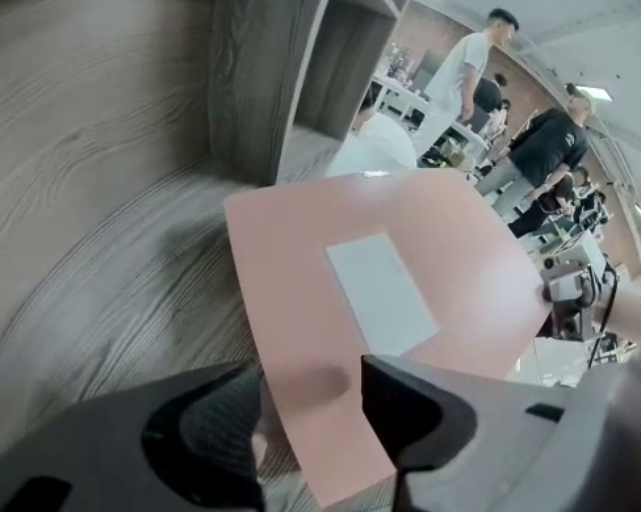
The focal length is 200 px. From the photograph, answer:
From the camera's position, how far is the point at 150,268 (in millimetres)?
152

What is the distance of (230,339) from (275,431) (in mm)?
83

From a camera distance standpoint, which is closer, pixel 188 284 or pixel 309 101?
pixel 188 284

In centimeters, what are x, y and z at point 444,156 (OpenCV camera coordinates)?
(143.4, -114.9, 197.1)

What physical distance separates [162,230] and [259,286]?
5.91 inches

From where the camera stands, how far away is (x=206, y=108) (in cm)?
21.4

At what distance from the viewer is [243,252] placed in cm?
12.7

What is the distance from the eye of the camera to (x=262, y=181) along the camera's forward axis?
10.31 inches

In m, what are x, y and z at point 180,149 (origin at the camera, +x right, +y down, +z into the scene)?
(-0.189, -0.149, 0.218)

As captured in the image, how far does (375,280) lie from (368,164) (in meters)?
0.335

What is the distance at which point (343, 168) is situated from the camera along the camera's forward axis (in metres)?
0.350

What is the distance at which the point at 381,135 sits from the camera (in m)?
0.854

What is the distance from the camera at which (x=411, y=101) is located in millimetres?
1623

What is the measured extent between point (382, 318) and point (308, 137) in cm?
39.3

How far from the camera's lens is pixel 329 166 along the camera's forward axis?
0.340 m

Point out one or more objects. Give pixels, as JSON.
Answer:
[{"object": "folder", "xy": [296, 268]}]

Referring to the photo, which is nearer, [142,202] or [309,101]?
[142,202]

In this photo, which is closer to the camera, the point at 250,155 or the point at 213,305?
the point at 213,305
